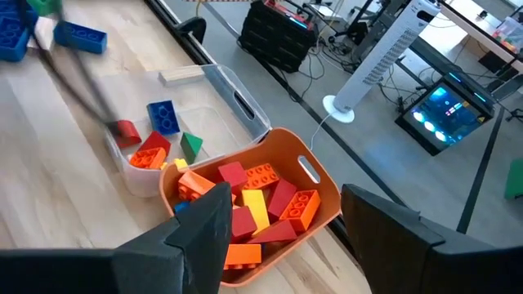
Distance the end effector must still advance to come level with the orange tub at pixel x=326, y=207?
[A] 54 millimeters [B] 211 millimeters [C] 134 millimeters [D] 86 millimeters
[B] 211 millimeters
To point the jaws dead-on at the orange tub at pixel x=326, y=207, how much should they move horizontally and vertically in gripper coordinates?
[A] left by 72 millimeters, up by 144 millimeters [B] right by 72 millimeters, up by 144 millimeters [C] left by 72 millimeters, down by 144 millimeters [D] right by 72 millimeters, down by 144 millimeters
[D] right by 72 millimeters, down by 144 millimeters
